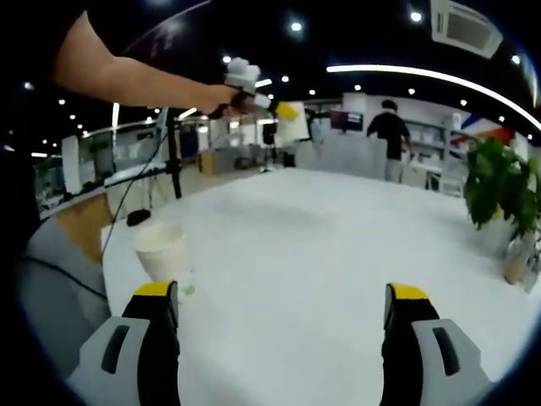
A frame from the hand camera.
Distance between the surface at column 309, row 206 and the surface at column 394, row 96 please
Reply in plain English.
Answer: The surface at column 309, row 206 and the surface at column 394, row 96 sit about 515.7 cm from each other.
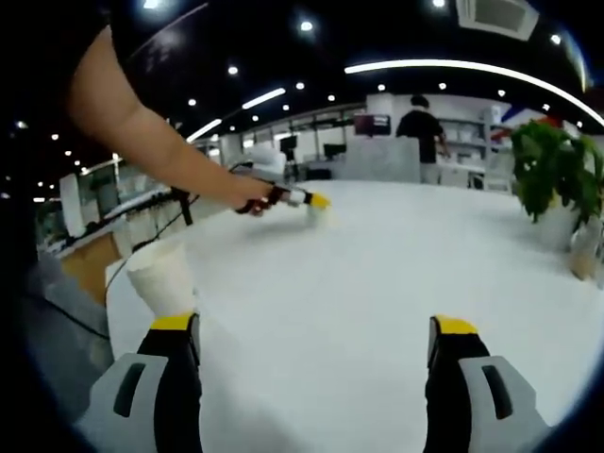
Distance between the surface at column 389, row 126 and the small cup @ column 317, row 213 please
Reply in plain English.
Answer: The surface at column 389, row 126 and the small cup @ column 317, row 213 sit about 294.8 cm from each other.
